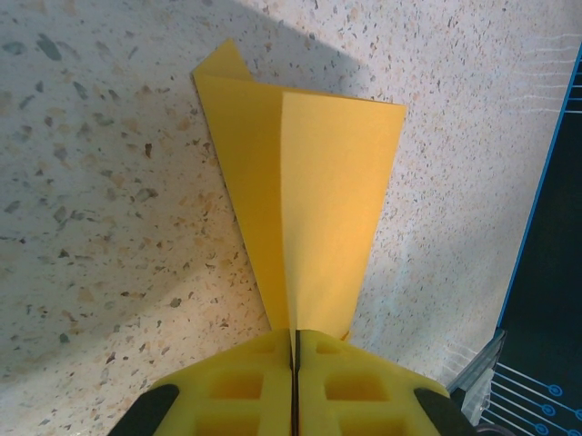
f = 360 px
The alignment correction needed for the paper at [318, 200] in the gripper frame is 0.9 cm to the right and 1.4 cm up.
The paper at [318, 200] has a depth from the camera of 14.3 cm.
